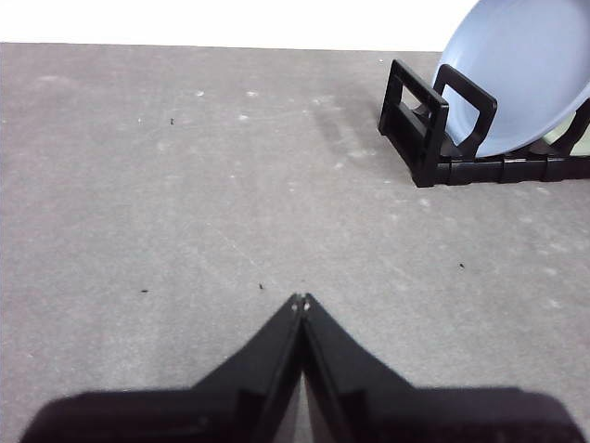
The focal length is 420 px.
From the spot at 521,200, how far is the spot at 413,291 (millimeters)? approx. 170 millimetres
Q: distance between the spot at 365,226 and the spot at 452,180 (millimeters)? approx. 112 millimetres
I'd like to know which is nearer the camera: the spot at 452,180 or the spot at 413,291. the spot at 413,291
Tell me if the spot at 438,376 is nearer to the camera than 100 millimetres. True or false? false
